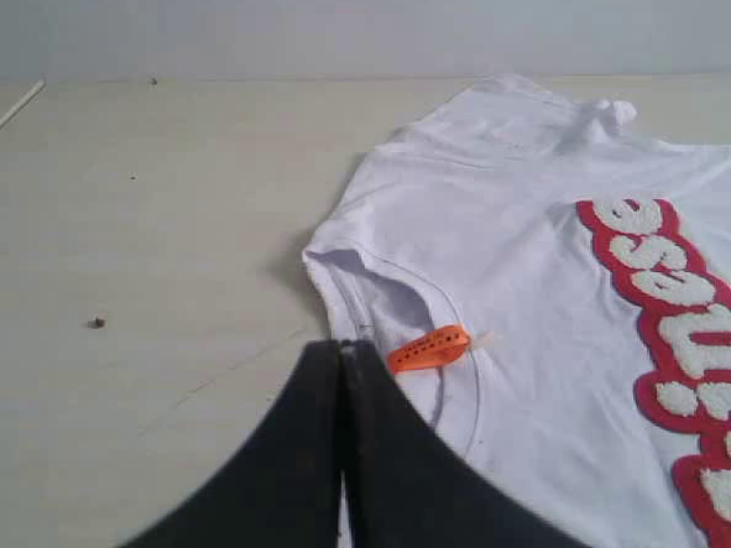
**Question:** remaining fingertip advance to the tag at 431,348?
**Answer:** Close to 182 mm.

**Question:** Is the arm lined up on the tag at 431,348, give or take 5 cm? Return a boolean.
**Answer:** False

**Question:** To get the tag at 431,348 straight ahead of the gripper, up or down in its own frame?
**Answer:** Go down.

